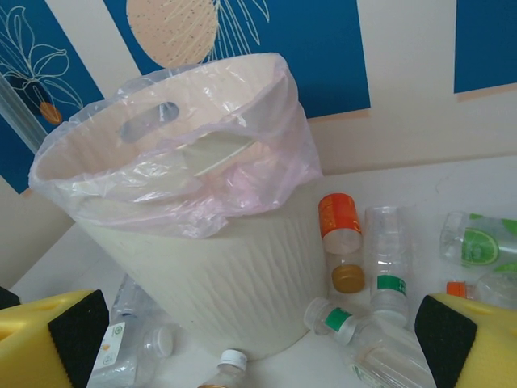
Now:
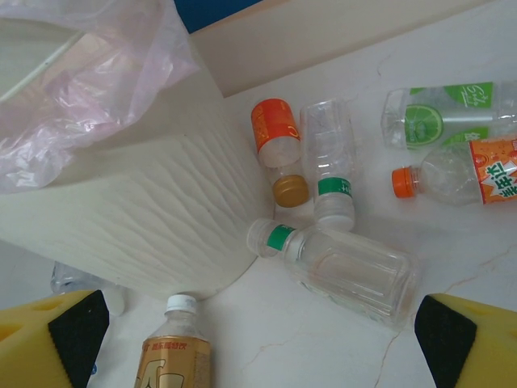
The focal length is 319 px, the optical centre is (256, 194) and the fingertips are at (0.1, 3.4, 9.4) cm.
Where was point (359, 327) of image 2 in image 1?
out of view
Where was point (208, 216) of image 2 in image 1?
[284, 286]
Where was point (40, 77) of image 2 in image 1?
[222, 164]
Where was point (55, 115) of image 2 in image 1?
[222, 190]
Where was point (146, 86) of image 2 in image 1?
[287, 183]
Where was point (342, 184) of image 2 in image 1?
[400, 284]
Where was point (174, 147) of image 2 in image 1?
[279, 225]
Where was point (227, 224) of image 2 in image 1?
[294, 296]
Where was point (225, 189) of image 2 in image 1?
[302, 267]
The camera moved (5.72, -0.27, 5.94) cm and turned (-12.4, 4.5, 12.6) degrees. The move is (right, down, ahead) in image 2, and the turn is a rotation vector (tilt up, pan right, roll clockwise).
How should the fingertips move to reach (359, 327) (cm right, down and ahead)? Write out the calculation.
In image 1: out of view, so can't triangulate
Estimated depth ≈ 28.1 cm
Right of the camera = (x - centre x) × depth / focal length = (359 - 256) × 28.1 / 319 = 9.1 cm
Down from the camera = (y - centre y) × depth / focal length = (327 - 194) × 28.1 / 319 = 11.7 cm
Offset = (right, down, depth) - fingertips = (9.1, 11.7, 28.1) - (0.1, 3.4, 9.4) = (9.0, 8.3, 18.7) cm
Between the fingers? no
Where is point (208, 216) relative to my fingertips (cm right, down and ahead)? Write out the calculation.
In image 1: (284, 286)
Lens distortion: small
Corrected for the turn = (284, 286) rotated by (12.4, -4.5, -12.6) degrees = (270, 210)
Shift in x = 270 - 208 = 62 px
Pixels from centre = 270 - 256 = 14 px
Depth = (focal length × move right - pixels from centre × move ahead) / shift = (319 × 5.72 - 14 × 5.94) / 62 = (1824.68 - 83.16) / 62 = 1741.52 / 62 = 28.1 cm
Right of the camera = (x - centre x) × depth / focal length = (208 - 256) × 28.1 / 319 = -4.2 cm
Down from the camera = (y - centre y) × depth / focal length = (216 - 194) × 28.1 / 319 = 1.9 cm
Offset = (right, down, depth) - fingertips = (-4.2, 1.9, 28.1) - (0.1, 3.4, 9.4) = (-4.3, -1.5, 18.7) cm
Between the fingers? no
